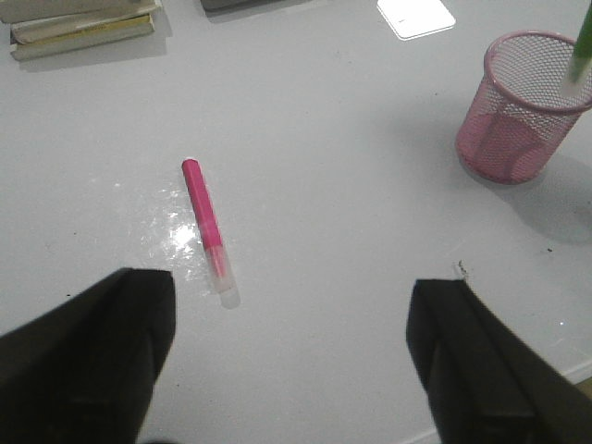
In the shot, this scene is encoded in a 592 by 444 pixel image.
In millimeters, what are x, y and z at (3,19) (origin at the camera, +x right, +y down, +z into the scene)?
(-304, -188, 472)

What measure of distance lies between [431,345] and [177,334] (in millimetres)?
283

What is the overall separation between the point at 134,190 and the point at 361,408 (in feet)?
0.86

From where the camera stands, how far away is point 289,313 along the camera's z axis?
0.35 meters

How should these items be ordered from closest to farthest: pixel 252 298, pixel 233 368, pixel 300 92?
pixel 233 368
pixel 252 298
pixel 300 92

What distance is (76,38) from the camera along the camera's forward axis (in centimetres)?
50.0

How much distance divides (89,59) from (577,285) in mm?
521

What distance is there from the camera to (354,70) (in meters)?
0.49

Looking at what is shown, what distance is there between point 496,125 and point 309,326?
21.4 cm

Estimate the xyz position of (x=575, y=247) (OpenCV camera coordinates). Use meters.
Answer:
(0.228, 0.038, 0.374)

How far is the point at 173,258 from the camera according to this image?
1.233ft

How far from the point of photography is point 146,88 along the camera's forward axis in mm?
480

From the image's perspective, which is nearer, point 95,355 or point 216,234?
point 95,355

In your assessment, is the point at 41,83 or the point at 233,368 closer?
the point at 233,368

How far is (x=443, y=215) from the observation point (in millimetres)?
392

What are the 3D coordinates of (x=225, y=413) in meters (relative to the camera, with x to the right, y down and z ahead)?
(-0.049, 0.146, 0.314)

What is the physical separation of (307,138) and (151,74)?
0.19 meters

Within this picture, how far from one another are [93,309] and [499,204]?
37.6 cm

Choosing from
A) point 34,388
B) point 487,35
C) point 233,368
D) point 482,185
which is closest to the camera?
point 34,388

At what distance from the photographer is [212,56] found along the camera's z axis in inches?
19.80

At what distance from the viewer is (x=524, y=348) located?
0.08 meters

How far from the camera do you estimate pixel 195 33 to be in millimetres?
523

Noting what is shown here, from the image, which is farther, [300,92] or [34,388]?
[300,92]
